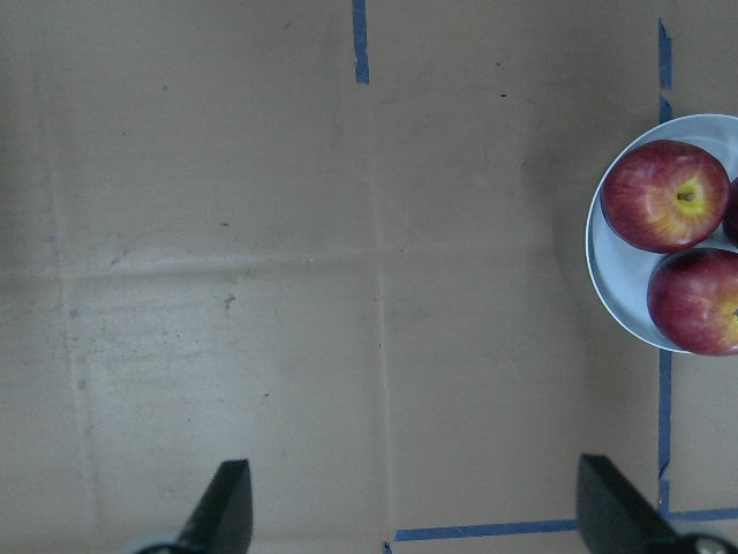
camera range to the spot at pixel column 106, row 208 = 41.7 centimetres
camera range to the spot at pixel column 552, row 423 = 44.4 centimetres
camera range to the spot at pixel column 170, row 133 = 41.1 centimetres
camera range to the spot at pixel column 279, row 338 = 43.1 centimetres
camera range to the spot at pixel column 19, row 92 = 40.5 centimetres
